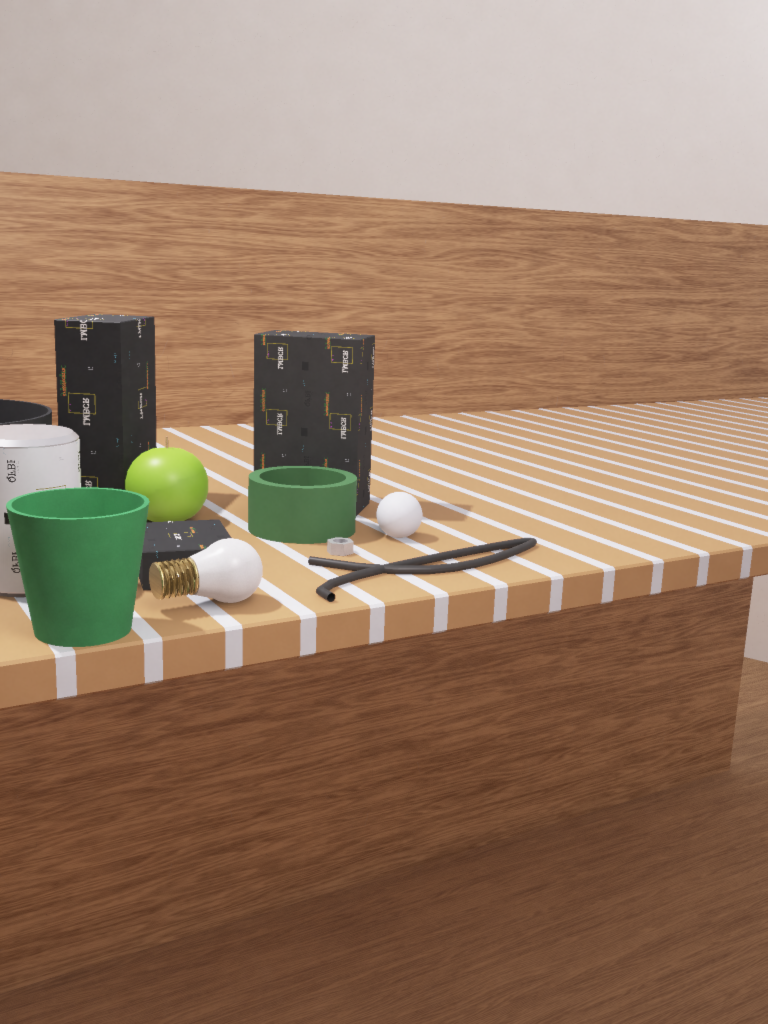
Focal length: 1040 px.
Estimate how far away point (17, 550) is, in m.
0.625
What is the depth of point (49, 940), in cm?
150.5
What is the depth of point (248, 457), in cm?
123.7
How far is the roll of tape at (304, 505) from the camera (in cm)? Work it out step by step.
True size ≈ 9.2 cm
Edge pixels: (248, 505), (355, 505)
Size in pixels = 355 - 248 = 107 px
Distance from the camera = focal length * true size / size in pixels = 1040 * 9.2 / 107 = 89.4 cm
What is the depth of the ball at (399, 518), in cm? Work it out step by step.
True size ≈ 3.9 cm
Edge pixels: (399, 492), (399, 537)
Size in pixels = 537 - 492 = 45 px
Distance from the camera = focal length * true size / size in pixels = 1040 * 3.9 / 45 = 90.1 cm
